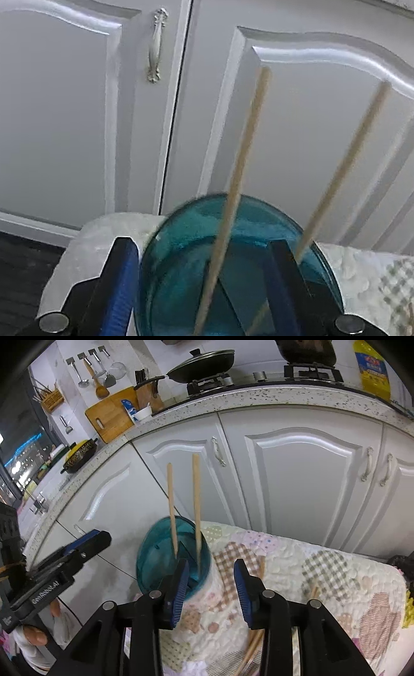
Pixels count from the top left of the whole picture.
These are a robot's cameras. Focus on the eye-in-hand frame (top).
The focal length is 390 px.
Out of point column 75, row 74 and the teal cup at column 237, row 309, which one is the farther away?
point column 75, row 74

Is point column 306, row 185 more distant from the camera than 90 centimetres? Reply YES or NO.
NO

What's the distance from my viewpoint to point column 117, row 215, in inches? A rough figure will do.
15 inches

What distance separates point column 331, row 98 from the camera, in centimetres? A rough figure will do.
53 centimetres

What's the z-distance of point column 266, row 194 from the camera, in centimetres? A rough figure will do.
67 centimetres

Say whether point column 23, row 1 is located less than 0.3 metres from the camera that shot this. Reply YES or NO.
NO

